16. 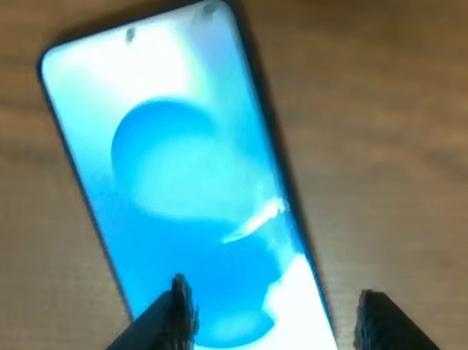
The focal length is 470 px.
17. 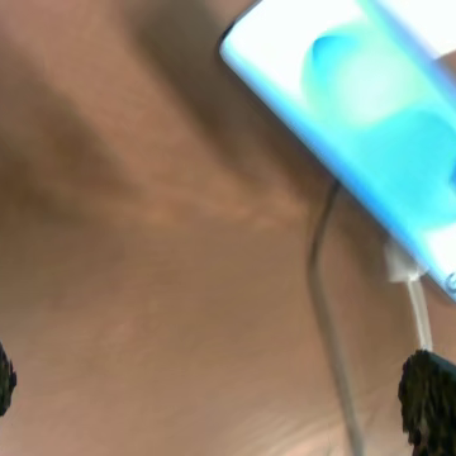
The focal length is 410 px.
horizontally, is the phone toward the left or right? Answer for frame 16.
left
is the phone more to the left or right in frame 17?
right
